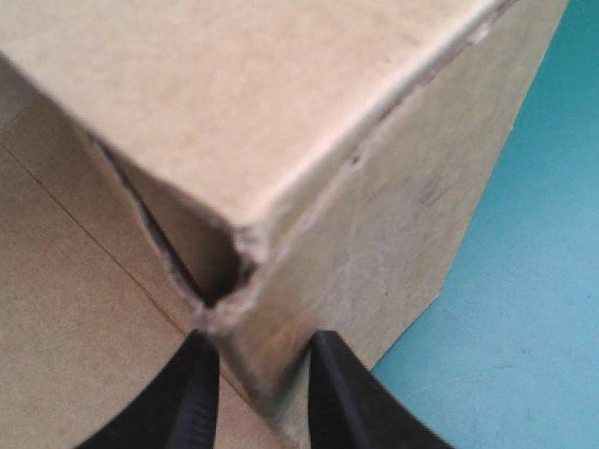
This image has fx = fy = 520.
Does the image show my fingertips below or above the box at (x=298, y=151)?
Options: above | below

below

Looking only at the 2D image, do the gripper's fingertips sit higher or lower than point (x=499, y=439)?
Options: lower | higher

higher

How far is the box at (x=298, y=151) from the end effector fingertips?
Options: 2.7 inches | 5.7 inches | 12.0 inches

2.7 inches

